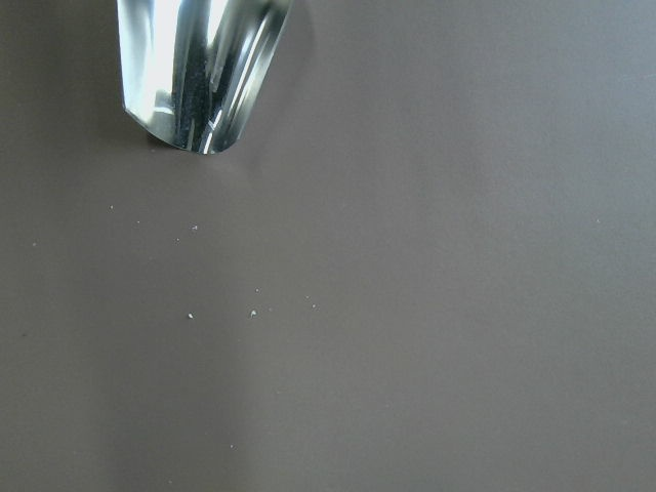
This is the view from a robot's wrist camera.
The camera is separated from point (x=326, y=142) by 29 centimeters.
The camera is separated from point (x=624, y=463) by 31 centimeters.
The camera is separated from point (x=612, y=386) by 31 centimeters.
